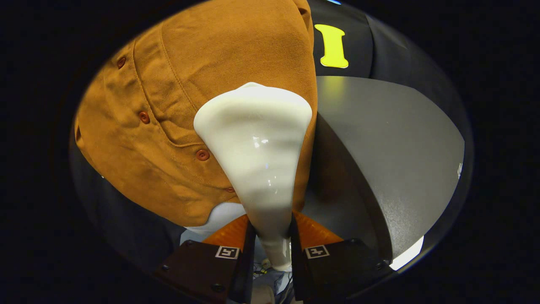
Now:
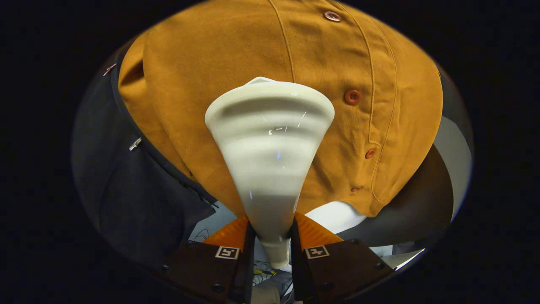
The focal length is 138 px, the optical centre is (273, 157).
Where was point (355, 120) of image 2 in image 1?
[155, 132]
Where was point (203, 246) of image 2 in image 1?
on the gripper
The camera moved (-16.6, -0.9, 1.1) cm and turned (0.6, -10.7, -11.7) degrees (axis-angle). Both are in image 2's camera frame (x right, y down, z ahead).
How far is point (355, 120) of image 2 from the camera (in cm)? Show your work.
In image 1: (155, 132)
Lens distortion: too large to triangulate
Depth by eye: about 10.8 cm
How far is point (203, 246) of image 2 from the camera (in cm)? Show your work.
In image 1: it moves with the camera, so can't triangulate
Depth by eye: about 6.2 cm
